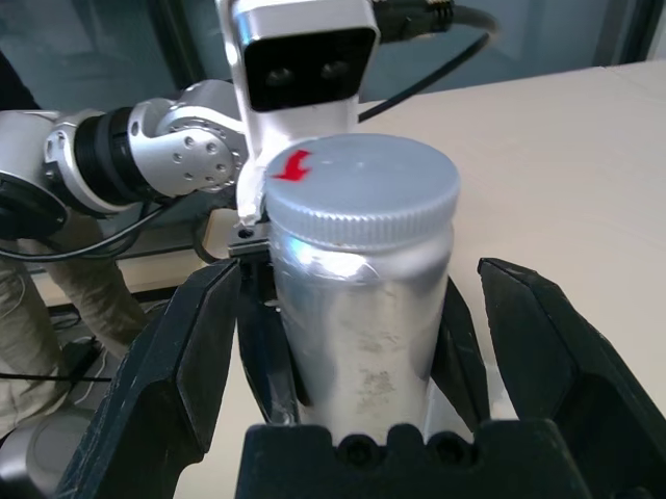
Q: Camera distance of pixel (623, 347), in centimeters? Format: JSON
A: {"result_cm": 26.3}
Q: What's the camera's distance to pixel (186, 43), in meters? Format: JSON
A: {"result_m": 0.923}
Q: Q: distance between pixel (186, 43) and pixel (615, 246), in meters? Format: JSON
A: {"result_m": 0.931}
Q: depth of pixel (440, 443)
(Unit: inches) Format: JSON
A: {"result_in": 2.4}
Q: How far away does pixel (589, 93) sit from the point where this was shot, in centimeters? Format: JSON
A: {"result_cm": 62.7}
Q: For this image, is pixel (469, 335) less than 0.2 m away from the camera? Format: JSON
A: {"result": true}
